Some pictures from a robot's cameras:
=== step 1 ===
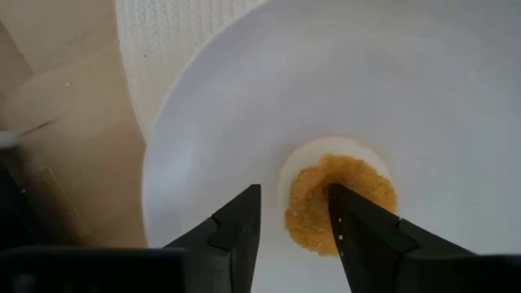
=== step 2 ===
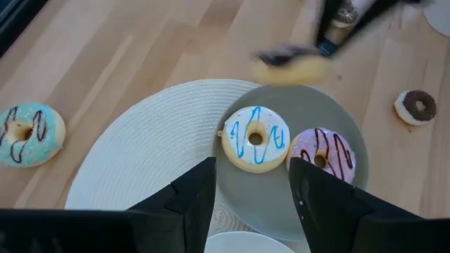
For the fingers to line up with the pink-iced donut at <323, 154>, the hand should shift 108 mm to the right.
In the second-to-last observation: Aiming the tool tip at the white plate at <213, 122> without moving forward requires 33 mm to the left and 26 mm up.
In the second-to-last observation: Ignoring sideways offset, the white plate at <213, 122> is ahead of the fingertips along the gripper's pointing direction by 20 mm.
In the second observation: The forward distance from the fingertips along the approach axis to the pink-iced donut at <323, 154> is 154 mm.
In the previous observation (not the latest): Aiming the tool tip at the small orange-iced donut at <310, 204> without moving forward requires 10 mm to the right and 4 mm down.
